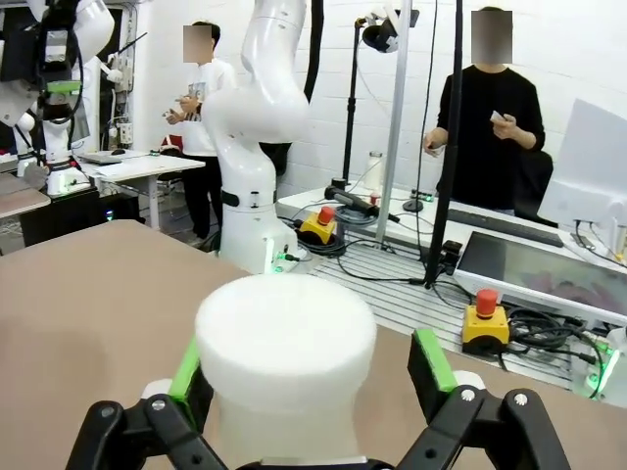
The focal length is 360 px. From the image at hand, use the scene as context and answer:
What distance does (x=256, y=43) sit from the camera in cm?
59.5

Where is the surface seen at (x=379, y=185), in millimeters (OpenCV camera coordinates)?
(280, -231, 1441)

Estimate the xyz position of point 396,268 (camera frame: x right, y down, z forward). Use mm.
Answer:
(207, 68, 853)

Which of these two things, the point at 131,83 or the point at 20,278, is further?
the point at 131,83

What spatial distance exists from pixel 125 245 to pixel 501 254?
855mm

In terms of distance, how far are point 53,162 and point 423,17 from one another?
239.9 cm

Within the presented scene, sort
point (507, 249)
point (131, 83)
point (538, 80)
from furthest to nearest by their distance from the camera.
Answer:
1. point (131, 83)
2. point (538, 80)
3. point (507, 249)

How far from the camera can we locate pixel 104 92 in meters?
3.539

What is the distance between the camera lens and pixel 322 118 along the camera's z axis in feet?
9.025

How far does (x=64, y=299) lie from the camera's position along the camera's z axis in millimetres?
373

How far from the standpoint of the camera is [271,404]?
7.4cm

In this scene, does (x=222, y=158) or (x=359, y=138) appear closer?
(x=222, y=158)

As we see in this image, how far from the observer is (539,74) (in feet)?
5.826

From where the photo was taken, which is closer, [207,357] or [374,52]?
[207,357]

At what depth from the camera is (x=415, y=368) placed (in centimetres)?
12.4

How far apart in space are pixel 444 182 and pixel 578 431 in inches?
18.75

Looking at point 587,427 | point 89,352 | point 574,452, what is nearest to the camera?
point 574,452

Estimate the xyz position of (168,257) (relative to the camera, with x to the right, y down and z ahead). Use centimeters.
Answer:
(-21.8, 2.4, 51.0)

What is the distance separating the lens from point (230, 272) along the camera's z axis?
48.0 centimetres

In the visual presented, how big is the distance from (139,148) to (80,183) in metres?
3.236

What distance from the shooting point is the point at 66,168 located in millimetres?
1313

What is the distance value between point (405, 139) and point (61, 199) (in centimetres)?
216.0

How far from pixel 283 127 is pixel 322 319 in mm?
573
